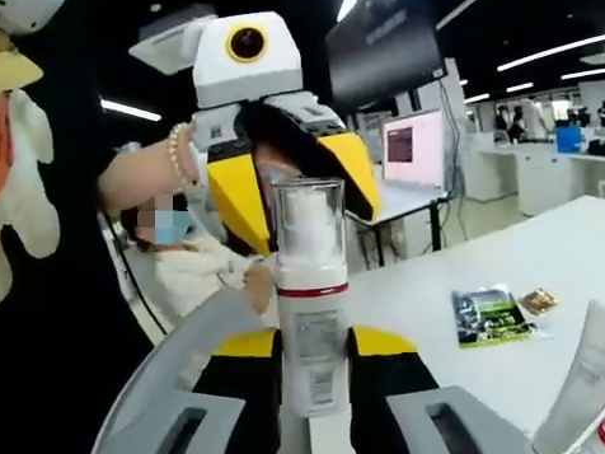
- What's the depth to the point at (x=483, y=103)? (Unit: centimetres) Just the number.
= 393.9
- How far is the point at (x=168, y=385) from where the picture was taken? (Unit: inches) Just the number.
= 8.1
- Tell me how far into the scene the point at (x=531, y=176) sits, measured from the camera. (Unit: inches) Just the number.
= 77.4
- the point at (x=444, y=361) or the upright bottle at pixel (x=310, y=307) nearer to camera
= upright bottle at pixel (x=310, y=307)
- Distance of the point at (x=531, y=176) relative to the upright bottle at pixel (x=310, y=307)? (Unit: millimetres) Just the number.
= 3025
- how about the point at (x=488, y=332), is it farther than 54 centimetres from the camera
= No.
